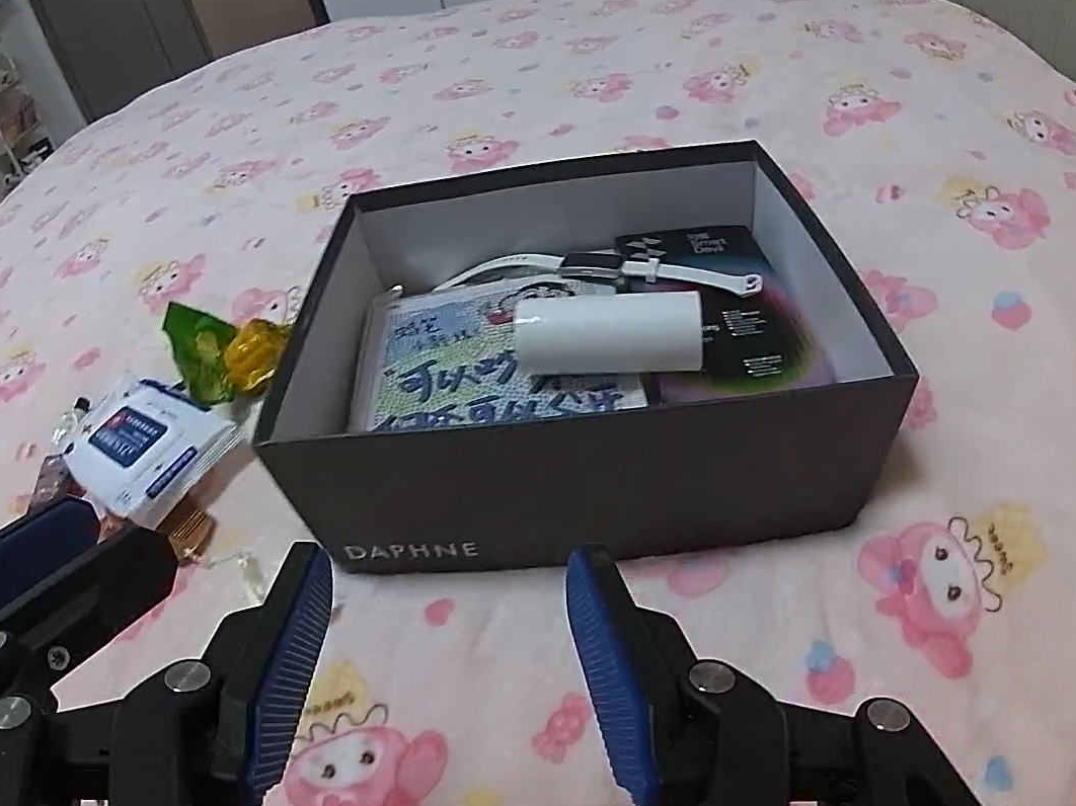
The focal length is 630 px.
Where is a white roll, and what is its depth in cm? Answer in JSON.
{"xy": [608, 335], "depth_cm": 33.2}
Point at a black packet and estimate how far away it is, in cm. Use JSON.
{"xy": [750, 329], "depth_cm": 34.1}
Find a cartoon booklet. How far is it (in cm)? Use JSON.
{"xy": [486, 391], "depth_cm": 35.8}
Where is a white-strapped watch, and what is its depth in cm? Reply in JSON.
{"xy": [618, 263], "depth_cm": 39.8}
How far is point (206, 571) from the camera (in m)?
0.355
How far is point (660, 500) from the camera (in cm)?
27.2
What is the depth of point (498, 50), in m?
0.900
